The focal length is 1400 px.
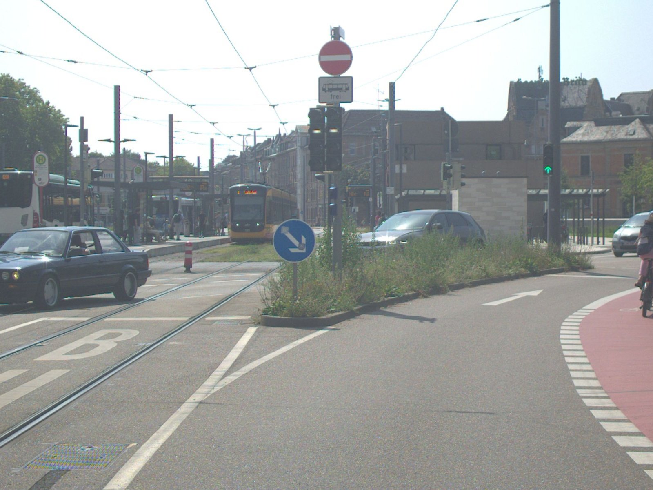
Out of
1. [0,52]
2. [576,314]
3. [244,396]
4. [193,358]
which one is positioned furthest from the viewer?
[0,52]

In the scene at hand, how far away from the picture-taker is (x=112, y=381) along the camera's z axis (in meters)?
12.4

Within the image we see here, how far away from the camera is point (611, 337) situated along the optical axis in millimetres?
17597

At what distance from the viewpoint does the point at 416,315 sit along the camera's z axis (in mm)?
20570

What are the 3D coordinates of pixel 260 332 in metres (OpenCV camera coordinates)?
(-0.83, 1.09, 17.59)

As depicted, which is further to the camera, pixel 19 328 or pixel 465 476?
pixel 19 328

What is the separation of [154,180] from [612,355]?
48.9m

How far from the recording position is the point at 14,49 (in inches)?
1620

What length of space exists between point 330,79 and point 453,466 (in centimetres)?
1530

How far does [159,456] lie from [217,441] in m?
0.74

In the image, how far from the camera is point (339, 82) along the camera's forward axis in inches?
931

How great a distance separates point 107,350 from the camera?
15223 mm

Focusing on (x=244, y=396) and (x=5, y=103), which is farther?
(x=5, y=103)

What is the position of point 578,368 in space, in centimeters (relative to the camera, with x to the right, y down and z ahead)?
(256, 125, 1418)

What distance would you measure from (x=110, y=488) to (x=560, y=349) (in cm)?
945

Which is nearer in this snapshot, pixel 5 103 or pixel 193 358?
pixel 193 358

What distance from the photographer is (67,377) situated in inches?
502

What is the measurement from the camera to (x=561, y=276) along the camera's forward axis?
32.6 metres

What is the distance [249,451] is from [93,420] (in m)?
1.70

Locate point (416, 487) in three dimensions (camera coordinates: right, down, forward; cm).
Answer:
(51, 135, 786)

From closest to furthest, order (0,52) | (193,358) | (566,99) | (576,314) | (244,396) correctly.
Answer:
(244,396) < (193,358) < (576,314) < (566,99) < (0,52)

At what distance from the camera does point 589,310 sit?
22.3 meters

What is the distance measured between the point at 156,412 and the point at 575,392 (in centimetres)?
388
